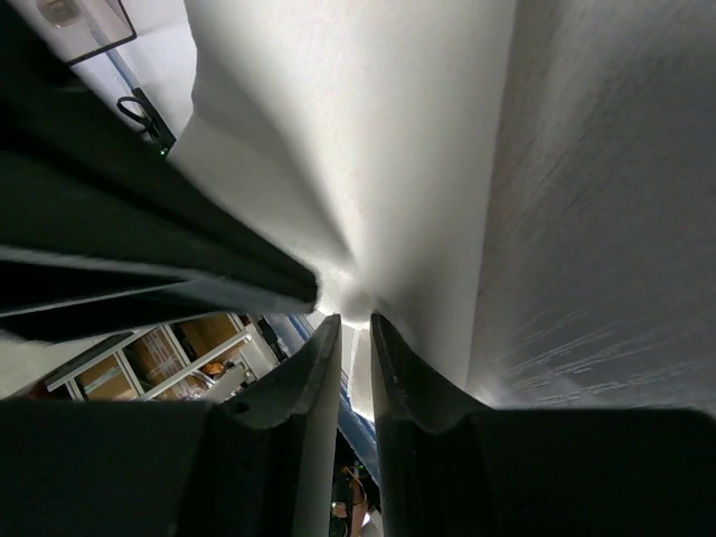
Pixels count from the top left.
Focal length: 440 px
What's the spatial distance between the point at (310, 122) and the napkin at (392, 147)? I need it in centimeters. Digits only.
3.3

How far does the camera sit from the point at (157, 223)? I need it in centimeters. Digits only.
9.3

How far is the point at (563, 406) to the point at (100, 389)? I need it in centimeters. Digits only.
303.5

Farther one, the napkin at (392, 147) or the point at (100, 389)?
point at (100, 389)

